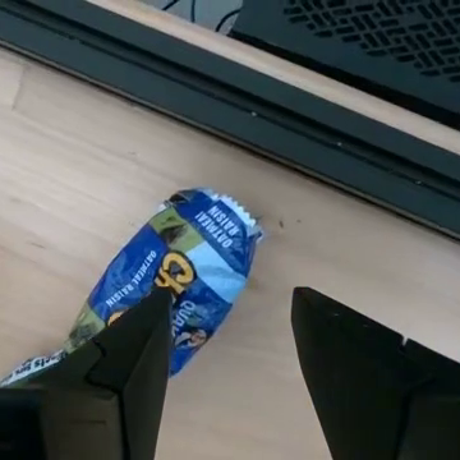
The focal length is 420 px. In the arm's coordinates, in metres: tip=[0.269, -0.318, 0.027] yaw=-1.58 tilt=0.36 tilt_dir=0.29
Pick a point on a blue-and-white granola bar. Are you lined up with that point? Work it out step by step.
Blue-and-white granola bar: pixel (198, 284)
Spot straight below the gripper: (233, 299)
Offset right in the picture ≈ -0.009 m
Offset up in the picture ≈ 0.005 m
Picture right, in the arm's axes = (cos(yaw), sin(yaw)) = (cos(-1.58), sin(-1.58)) = (-0.009, -1.000)
Picture up, in the arm's axes = (-sin(yaw), cos(yaw)) = (1.000, -0.009)
Move = offset right · picture right + offset up · picture up = -0.009 · (-0.009, -1.000) + 0.005 · (1.000, -0.009) = (0.005, 0.009) m
New position = tip + move = (0.269, -0.318) + (0.005, 0.009) = (0.274, -0.309) m
Distance to move = √(0.005² + 0.009²) = 0.010 m
Lined up (within 0.02 m)? 0.010 < 0.02, so yes
